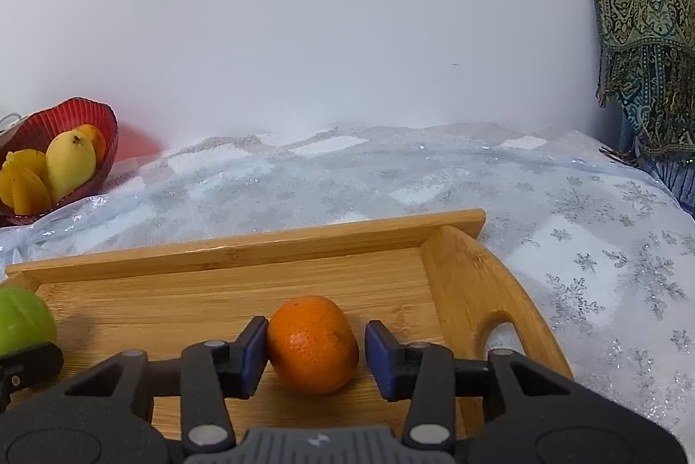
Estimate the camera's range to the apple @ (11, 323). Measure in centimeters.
14.7
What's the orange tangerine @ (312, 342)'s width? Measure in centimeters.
3.4
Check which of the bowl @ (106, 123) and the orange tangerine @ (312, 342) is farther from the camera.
bowl
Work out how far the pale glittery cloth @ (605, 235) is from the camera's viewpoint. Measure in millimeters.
218
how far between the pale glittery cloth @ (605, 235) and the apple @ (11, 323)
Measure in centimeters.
37.9
